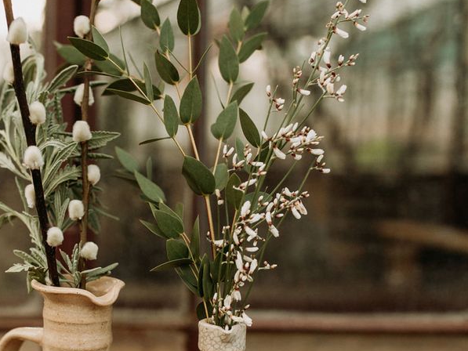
Operator: What's your best estimate of how long the green leaf at x=228, y=60 is?
Robot: about 3.8 cm
Operator: How much is the width of the green leaf at x=228, y=60?
Robot: about 1.6 cm
Operator: Work out how far the green leaf at x=228, y=60 is from the camera's viewpoint.
Robot: about 70.9 cm
